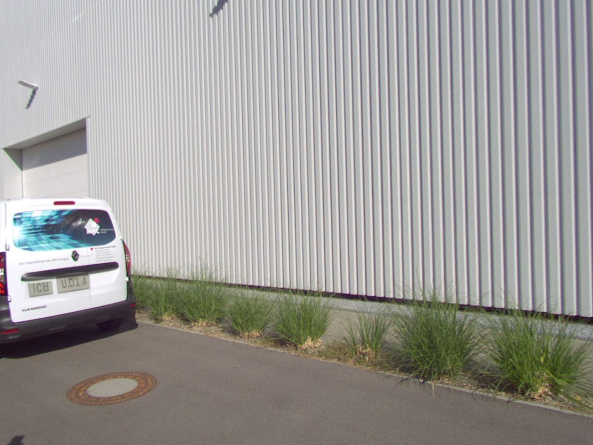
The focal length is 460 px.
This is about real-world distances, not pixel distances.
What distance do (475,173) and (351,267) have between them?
7.38 feet

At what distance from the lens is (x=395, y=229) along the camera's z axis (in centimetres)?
693

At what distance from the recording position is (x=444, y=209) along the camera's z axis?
6.49m

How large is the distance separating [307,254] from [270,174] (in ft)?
5.20

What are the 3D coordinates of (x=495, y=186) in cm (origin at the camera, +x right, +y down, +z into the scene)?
(252, -44, 617)

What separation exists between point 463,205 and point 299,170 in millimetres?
2703

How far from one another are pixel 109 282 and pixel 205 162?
4460 mm

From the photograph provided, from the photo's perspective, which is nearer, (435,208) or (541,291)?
(541,291)

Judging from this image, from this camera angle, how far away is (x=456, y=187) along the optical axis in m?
6.41

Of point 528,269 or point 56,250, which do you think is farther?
point 528,269

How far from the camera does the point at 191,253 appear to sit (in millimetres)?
9580

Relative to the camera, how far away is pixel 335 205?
24.5 ft

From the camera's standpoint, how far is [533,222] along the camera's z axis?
593 centimetres

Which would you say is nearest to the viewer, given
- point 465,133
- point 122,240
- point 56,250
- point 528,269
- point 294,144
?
point 56,250

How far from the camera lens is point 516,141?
5989 mm

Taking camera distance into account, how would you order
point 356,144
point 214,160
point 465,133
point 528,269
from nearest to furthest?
point 528,269 → point 465,133 → point 356,144 → point 214,160

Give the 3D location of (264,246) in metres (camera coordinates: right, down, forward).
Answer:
(-0.61, 0.43, 8.38)

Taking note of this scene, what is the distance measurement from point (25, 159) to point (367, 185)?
14.7 metres

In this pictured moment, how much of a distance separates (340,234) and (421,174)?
156 cm

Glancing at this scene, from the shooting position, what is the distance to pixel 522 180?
6.02m

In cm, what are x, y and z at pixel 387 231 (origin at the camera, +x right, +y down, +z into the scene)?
(132, 13, 699)

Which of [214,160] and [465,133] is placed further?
[214,160]

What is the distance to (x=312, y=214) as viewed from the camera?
25.5 feet
